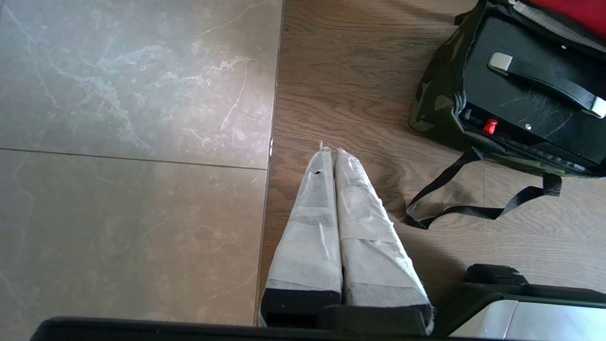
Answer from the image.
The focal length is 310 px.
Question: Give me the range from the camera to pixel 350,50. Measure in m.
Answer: ~0.638 m

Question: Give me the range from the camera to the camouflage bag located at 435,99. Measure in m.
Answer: ~0.523 m

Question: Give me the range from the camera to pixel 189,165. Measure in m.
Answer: ~0.608 m

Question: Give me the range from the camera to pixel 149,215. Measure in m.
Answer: ~0.597 m

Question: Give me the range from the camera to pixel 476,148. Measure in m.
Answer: ~0.505 m

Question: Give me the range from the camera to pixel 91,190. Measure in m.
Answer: ~0.605 m

